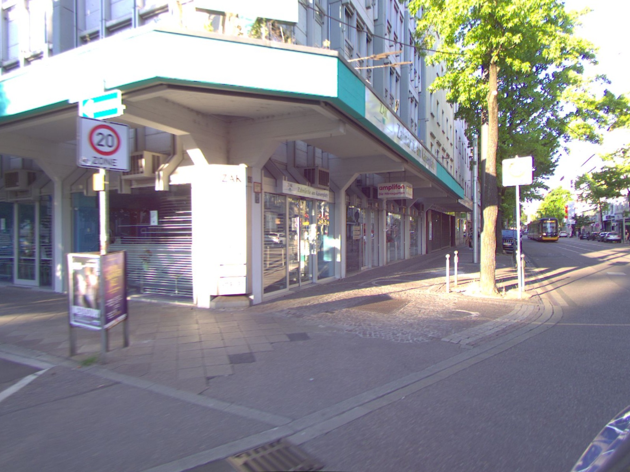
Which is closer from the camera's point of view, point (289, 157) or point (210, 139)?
point (210, 139)

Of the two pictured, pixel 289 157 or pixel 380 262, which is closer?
pixel 289 157

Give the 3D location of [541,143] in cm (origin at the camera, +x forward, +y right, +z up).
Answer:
(2412, 1380, 541)

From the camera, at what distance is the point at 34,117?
6.49 m

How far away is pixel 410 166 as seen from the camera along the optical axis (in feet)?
40.5

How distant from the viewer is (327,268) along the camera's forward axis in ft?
39.3

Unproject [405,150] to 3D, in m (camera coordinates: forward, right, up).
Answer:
(9.82, 2.26, 2.05)

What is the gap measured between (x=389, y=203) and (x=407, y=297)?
899 cm

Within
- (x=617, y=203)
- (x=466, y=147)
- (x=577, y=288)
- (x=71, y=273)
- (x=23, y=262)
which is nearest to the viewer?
(x=71, y=273)

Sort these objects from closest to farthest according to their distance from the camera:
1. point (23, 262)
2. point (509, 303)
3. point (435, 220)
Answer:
point (509, 303)
point (23, 262)
point (435, 220)

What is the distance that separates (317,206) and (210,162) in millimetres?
5164

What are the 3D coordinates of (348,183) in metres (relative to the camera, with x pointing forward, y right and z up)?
(14.14, 1.21, 1.84)

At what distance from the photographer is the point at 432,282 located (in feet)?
35.6

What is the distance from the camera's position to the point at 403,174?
51.6 feet

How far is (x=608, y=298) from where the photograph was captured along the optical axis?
900cm

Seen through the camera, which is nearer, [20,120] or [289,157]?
[20,120]

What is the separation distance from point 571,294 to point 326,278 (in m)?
6.12

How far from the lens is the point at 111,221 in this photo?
15691mm

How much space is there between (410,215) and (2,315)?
21582 millimetres

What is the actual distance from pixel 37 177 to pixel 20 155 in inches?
68.1

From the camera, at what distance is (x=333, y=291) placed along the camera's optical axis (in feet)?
29.8

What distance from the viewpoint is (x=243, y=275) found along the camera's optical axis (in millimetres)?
7491

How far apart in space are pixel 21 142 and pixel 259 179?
5.61 meters
